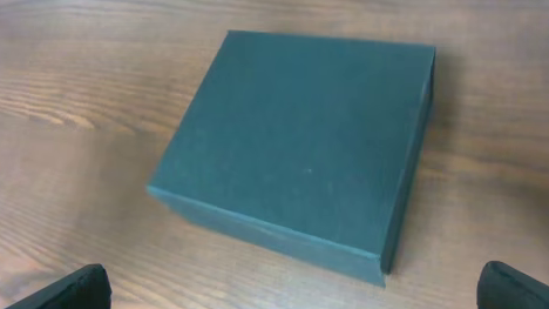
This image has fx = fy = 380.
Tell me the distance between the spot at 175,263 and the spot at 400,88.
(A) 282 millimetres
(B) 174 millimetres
(A)
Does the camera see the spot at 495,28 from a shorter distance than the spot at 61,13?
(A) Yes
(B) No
(A)
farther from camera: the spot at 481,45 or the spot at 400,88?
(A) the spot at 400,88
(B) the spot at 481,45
(B)
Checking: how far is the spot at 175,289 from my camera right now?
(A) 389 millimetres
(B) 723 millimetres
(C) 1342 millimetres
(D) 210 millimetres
(A)
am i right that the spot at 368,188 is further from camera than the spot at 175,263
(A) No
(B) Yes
(A)
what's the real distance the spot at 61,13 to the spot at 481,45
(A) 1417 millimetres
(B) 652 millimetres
(B)
